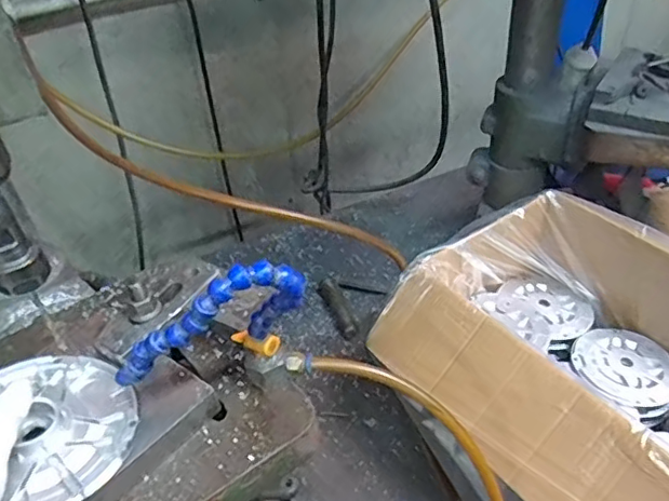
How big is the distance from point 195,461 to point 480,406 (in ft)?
1.061

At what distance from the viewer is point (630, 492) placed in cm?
51.0

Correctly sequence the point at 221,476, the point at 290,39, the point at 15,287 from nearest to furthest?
the point at 15,287, the point at 221,476, the point at 290,39

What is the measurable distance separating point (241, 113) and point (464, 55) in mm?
541

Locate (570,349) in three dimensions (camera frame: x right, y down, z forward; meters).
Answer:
(0.314, 0.132, 0.771)

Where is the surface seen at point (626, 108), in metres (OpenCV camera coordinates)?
(0.377, -0.183, 0.767)

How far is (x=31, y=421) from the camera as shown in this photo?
1.410 feet

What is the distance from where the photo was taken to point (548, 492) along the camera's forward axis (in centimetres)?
54.9

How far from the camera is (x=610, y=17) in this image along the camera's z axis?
143.4cm

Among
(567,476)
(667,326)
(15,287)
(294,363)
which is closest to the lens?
(15,287)

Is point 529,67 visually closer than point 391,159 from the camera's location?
Yes

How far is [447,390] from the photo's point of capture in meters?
0.654

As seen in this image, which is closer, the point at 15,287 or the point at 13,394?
the point at 15,287

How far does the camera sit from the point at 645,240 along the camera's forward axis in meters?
0.738

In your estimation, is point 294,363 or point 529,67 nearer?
point 294,363

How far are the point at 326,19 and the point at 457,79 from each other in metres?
0.665

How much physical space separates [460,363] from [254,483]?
30.5 cm

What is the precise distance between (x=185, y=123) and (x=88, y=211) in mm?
251

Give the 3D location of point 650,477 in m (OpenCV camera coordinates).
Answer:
(0.284, 0.204, 0.505)

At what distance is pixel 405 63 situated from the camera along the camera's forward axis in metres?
1.303

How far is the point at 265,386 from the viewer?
0.480 meters

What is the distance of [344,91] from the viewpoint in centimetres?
133.4

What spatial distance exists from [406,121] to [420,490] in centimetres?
91.2
